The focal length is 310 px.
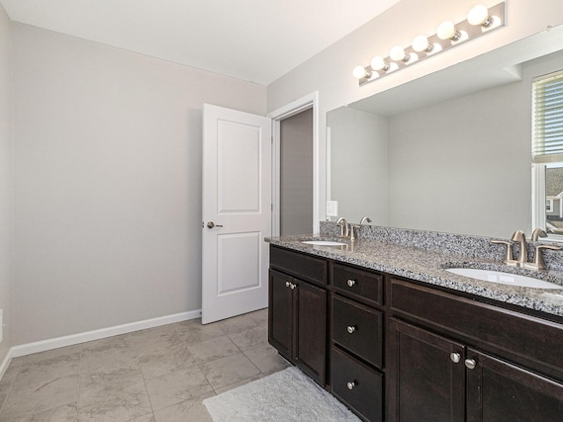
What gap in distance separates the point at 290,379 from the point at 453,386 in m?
1.11

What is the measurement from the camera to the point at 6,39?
7.12 ft

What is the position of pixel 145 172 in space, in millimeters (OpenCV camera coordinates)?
(-1178, -337, 2742)

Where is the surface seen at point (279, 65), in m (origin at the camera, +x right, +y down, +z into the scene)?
(-0.01, -1.35, 2.86)

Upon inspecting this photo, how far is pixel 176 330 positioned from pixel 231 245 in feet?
2.85

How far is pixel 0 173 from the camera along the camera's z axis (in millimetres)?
2034

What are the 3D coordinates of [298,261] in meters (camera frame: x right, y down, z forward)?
(0.11, 0.31, 1.88)

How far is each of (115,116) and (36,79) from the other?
0.53 meters

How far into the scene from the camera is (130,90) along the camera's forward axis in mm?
2666

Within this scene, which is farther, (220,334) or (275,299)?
(220,334)

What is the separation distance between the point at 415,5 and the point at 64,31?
2.48 metres

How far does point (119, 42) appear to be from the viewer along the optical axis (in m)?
2.52

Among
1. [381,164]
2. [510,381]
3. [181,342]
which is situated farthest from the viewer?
[181,342]

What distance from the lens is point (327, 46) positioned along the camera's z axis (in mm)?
2486

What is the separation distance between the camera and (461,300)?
103 centimetres

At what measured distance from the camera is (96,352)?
92.6 inches

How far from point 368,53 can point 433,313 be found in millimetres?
1796

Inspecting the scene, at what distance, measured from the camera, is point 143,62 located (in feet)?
8.92

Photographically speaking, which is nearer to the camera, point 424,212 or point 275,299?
point 424,212

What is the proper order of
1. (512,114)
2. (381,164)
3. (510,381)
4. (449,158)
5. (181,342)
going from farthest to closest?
(181,342) > (381,164) > (449,158) > (512,114) > (510,381)

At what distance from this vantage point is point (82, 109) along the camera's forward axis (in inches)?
98.0

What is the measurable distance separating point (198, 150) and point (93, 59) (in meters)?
1.05

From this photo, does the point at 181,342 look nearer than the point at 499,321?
No
